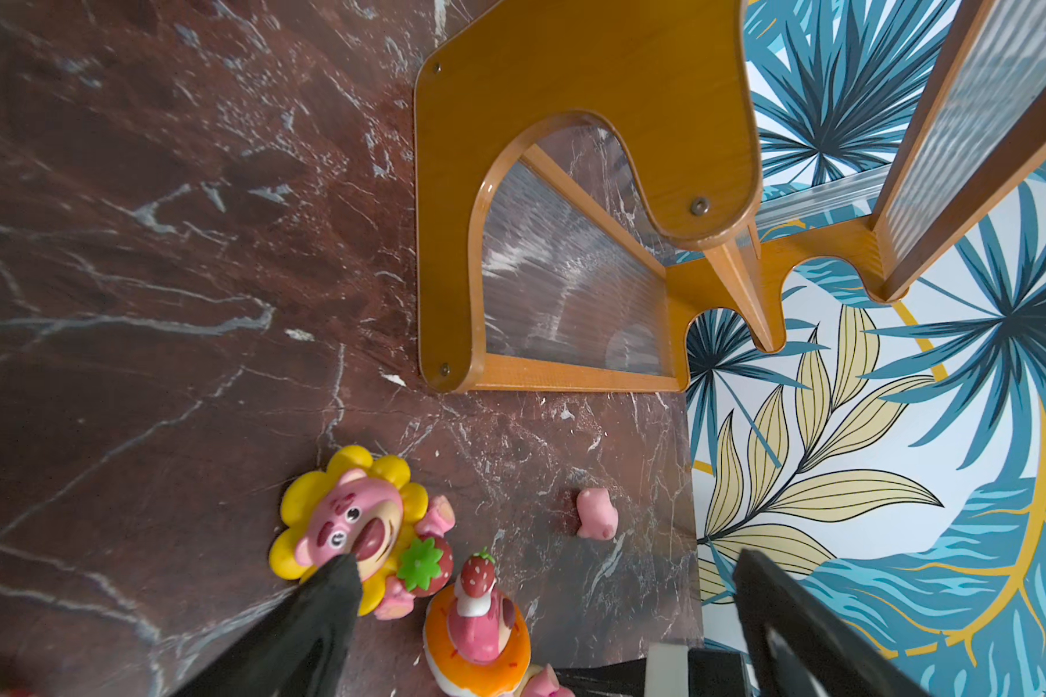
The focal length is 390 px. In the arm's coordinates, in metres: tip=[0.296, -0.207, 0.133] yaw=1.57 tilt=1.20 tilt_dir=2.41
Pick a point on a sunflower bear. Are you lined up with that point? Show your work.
Sunflower bear: at (350, 524)
Spot straight below the gripper: (298, 535)
Gap right in the image ~ 0.011 m
Gap up in the image ~ 0.004 m
Image right, in the arm's axes = (cos(yaw), sin(yaw)) = (cos(1.57), sin(1.57)) = (0.001, 1.000)
Image up, in the arm's axes = (-sin(yaw), cos(yaw)) = (-1.000, 0.001)
Move = gap right * image right + gap up * image up = 0.011 * (0.001, 1.000) + 0.004 * (-1.000, 0.001) = (-0.004, 0.011) m
New position = tip + move = (0.296, -0.207) + (-0.004, 0.011) = (0.292, -0.196) m
Distance to move = sqrt((-0.004)**2 + 0.011**2) = 0.012 m
Lined up (within 0.02 m)? 0.012 < 0.02, so yes
